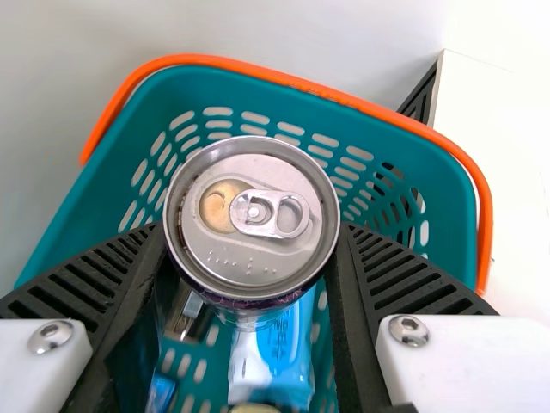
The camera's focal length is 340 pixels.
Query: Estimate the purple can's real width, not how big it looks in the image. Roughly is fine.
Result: 56 millimeters
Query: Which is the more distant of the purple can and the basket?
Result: the basket
